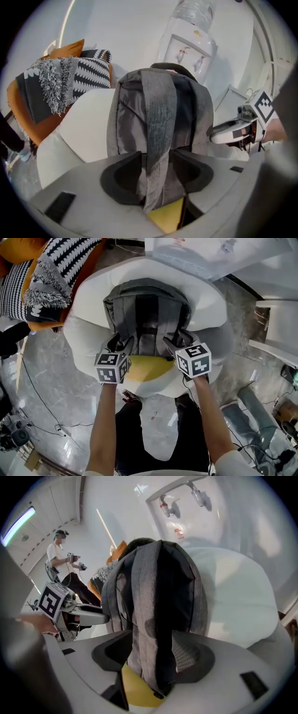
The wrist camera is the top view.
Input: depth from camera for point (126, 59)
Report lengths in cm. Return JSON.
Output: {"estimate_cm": 45.3}
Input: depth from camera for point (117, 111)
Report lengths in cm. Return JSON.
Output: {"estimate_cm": 13.6}
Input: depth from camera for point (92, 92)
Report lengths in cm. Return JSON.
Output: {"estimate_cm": 17.7}
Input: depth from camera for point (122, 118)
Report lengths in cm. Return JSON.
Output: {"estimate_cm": 13.1}
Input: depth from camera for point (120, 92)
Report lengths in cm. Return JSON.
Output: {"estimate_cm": 13.4}
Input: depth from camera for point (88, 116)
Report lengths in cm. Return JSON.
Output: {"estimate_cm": 15.4}
